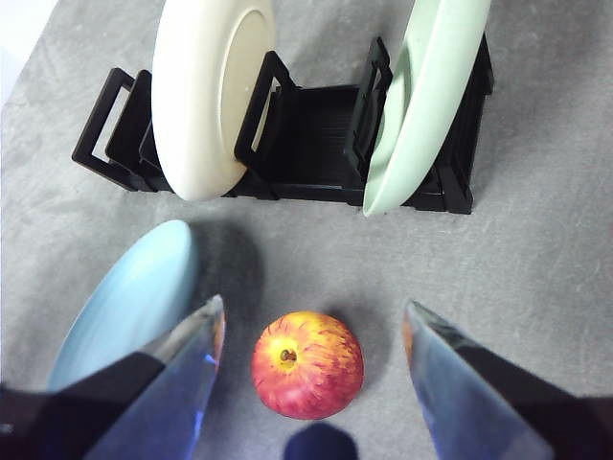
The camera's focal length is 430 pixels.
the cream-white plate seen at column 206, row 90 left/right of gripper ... left
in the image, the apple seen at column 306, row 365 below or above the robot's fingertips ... below
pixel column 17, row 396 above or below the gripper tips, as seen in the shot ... below
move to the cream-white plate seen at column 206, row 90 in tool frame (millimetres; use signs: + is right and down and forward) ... [-70, -54, 181]
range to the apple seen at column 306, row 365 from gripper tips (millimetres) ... 148
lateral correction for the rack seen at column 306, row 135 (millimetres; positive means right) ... -6
